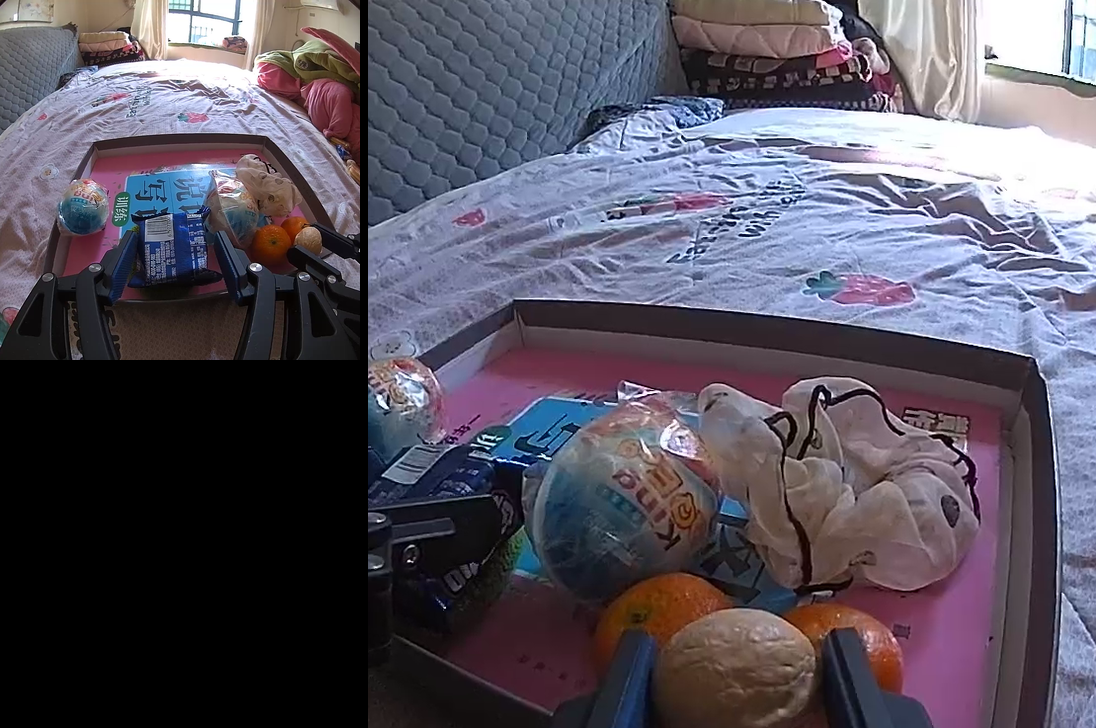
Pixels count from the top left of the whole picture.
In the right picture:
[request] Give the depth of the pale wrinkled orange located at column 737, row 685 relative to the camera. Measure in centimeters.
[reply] about 9.6 cm
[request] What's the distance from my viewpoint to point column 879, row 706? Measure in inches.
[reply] about 3.1 in
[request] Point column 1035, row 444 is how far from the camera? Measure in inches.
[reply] about 8.5 in
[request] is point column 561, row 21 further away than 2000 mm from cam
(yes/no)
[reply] no
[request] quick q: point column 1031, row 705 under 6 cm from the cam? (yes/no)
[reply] no
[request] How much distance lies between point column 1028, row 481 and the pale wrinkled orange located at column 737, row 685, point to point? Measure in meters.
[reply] about 0.155 m
